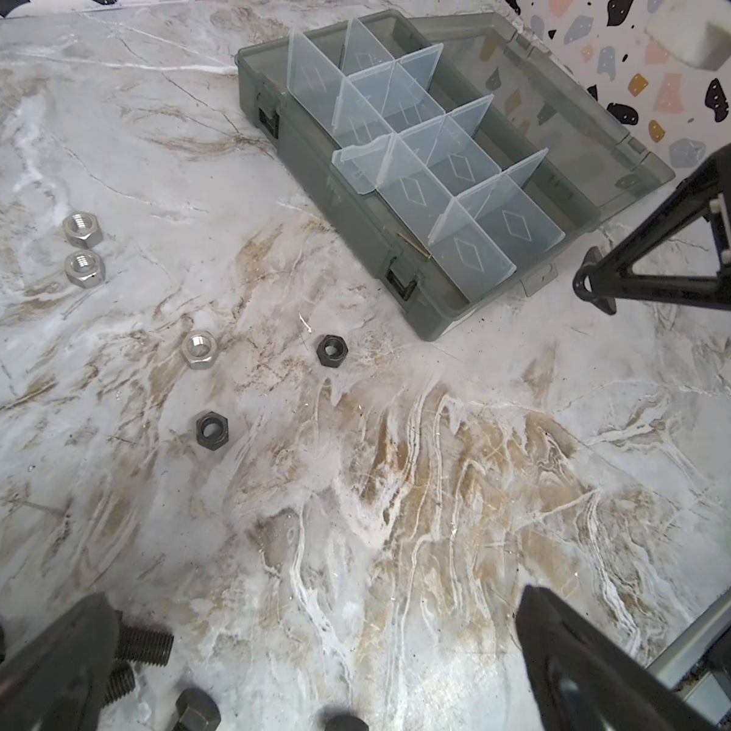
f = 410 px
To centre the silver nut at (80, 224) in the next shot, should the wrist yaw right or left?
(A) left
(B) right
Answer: (A) left
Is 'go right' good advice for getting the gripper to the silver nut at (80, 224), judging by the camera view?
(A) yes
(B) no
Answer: (B) no
